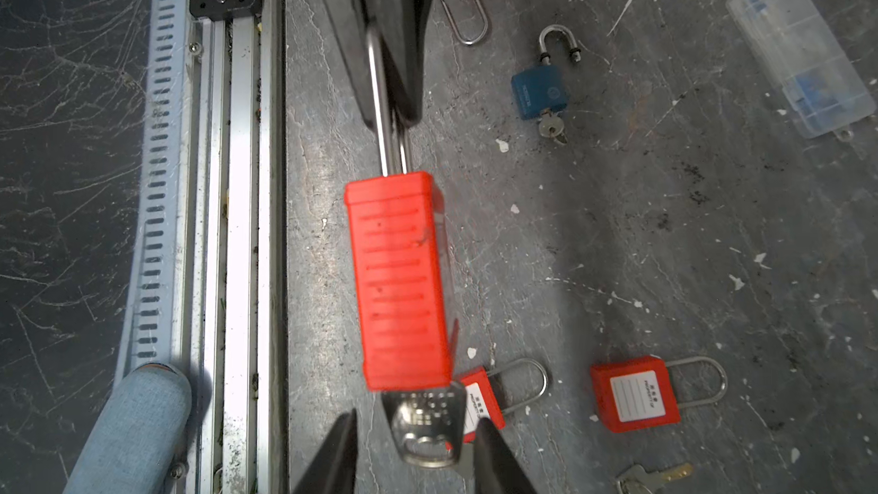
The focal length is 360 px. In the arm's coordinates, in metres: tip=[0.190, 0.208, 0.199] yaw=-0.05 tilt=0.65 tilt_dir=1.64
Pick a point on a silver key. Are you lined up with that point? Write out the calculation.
Silver key: pixel (427, 428)
Going straight down, the gripper lands at: (409, 431)
Offset right in the image: about 0.005 m
Offset up in the image: about 0.003 m
Image right, in the arm's axes = (cos(yaw), sin(yaw)) = (cos(-0.05), sin(-0.05)) = (0.999, -0.050)
Image up, in the arm's axes = (-sin(yaw), cos(yaw)) = (0.050, 0.999)
Move = offset right * image right + offset up * image up = 0.005 * (0.999, -0.050) + 0.003 * (0.050, 0.999) = (0.005, 0.003) m
Goal = tip + move = (0.190, 0.208) + (0.005, 0.003) = (0.195, 0.211) m
Distance to move = sqrt(0.005^2 + 0.003^2) = 0.006 m
Lined up (within 0.02 m)? 0.006 < 0.02, so yes
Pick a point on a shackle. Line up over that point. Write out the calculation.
Shackle: pixel (384, 131)
Going straight down, the gripper lands at: (409, 431)
Offset right in the image: about -0.005 m
Offset up in the image: about 0.071 m
Image right, in the arm's axes = (cos(yaw), sin(yaw)) = (cos(-0.05), sin(-0.05)) = (0.999, -0.050)
Image up, in the arm's axes = (-sin(yaw), cos(yaw)) = (0.050, 0.999)
Move = offset right * image right + offset up * image up = -0.005 * (0.999, -0.050) + 0.071 * (0.050, 0.999) = (-0.001, 0.071) m
Goal = tip + move = (0.190, 0.208) + (-0.001, 0.071) = (0.189, 0.279) m
Distance to move = sqrt((-0.001)^2 + 0.071^2) = 0.071 m
Already lined up (within 0.02 m)? 0.071 >= 0.02, so no
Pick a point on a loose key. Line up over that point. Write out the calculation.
Loose key: pixel (644, 486)
Going straight down, the gripper lands at: (409, 431)
Offset right in the image: about 0.148 m
Offset up in the image: about -0.091 m
Image right, in the arm's axes = (cos(yaw), sin(yaw)) = (cos(-0.05), sin(-0.05)) = (0.999, -0.050)
Image up, in the arm's axes = (-sin(yaw), cos(yaw)) = (0.050, 0.999)
Move = offset right * image right + offset up * image up = 0.148 * (0.999, -0.050) + (-0.091) * (0.050, 0.999) = (0.143, -0.098) m
Goal = tip + move = (0.190, 0.208) + (0.143, -0.098) = (0.333, 0.110) m
Distance to move = sqrt(0.143^2 + (-0.098)^2) = 0.173 m
Already lined up (within 0.02 m)? 0.173 >= 0.02, so no
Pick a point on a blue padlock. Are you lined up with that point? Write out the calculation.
Blue padlock: pixel (539, 89)
Going straight down, the gripper lands at: (409, 431)
Offset right in the image: about 0.091 m
Offset up in the image: about 0.187 m
Image right, in the arm's axes = (cos(yaw), sin(yaw)) = (cos(-0.05), sin(-0.05)) = (0.999, -0.050)
Image up, in the arm's axes = (-sin(yaw), cos(yaw)) = (0.050, 0.999)
Move = offset right * image right + offset up * image up = 0.091 * (0.999, -0.050) + 0.187 * (0.050, 0.999) = (0.100, 0.182) m
Goal = tip + move = (0.190, 0.208) + (0.100, 0.182) = (0.290, 0.390) m
Distance to move = sqrt(0.100^2 + 0.182^2) = 0.208 m
Lined up (within 0.02 m)? 0.208 >= 0.02, so no
